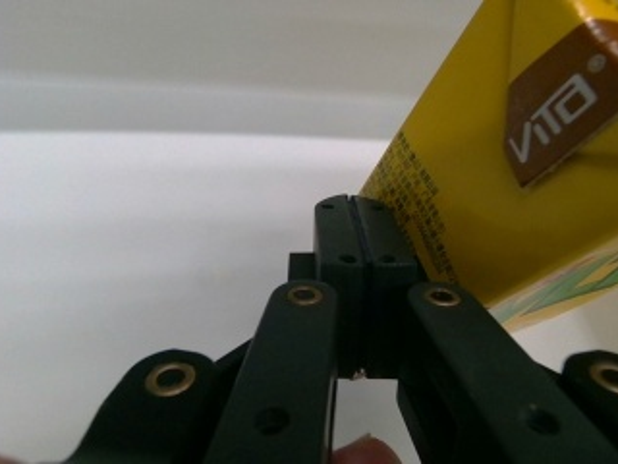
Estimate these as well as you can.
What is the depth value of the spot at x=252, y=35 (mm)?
164 millimeters.
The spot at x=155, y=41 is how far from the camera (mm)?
158 millimeters.
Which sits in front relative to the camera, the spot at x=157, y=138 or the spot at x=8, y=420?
The spot at x=8, y=420.
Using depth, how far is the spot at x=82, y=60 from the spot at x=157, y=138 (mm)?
38 millimeters.
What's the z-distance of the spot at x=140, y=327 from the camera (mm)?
128 millimeters.
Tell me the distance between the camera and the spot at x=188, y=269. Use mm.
141 millimeters.
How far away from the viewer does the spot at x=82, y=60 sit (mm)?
158 millimeters.
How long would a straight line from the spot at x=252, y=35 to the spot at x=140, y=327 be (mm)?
115 millimeters.
